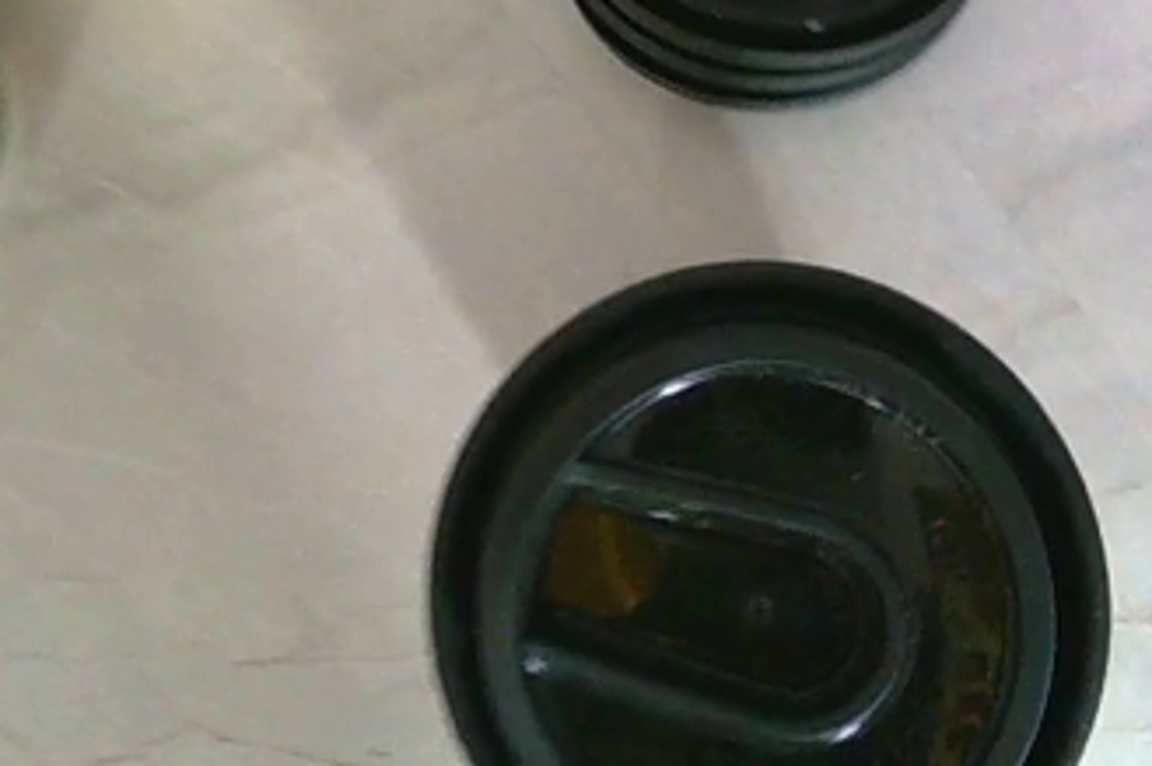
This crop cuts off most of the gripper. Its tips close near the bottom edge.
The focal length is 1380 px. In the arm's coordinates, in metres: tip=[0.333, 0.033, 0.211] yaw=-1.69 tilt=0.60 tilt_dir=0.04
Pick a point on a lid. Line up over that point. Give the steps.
Lid: pixel (772, 613)
Spot straight below the gripper: (642, 606)
Gap right in the picture ≈ 0.016 m
Gap up in the picture ≈ 0.000 m
Picture right, in the arm's axes = (cos(yaw), sin(yaw)) = (cos(-1.69), sin(-1.69)) = (-0.119, -0.993)
Picture up, in the arm's axes = (-sin(yaw), cos(yaw)) = (0.993, -0.119)
Move = gap right * picture right + gap up * picture up = 0.016 * (-0.119, -0.993) + 0.000 * (0.993, -0.119) = (-0.002, -0.016) m
New position = tip + move = (0.333, 0.033) + (-0.002, -0.016) = (0.331, 0.017) m
Length of the move = sqrt((-0.002)^2 + (-0.016)^2) = 0.016 m
Lined up before moving (within 0.02 m)? 0.016 < 0.02, so yes
